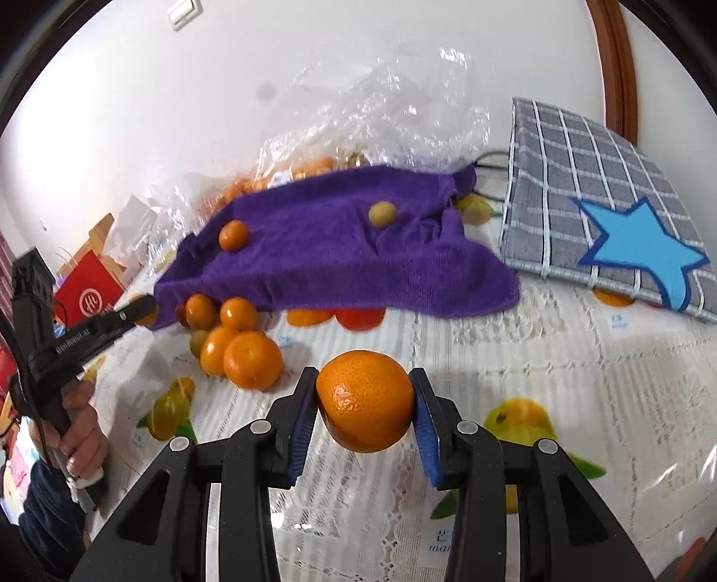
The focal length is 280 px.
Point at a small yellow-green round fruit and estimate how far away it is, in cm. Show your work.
Position in the image: (382, 215)
Endpoints: (370, 222), (395, 206)
Span in pixels = √((395 − 370)² + (222 − 206)²) = 30 px
True span ≈ 2.9 cm
Distance = focal length × true span / span in pixels = 280 × 2.9 / 30 = 27.1 cm
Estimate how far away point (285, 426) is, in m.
0.078
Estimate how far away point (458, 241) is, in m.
0.166
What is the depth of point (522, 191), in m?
0.220
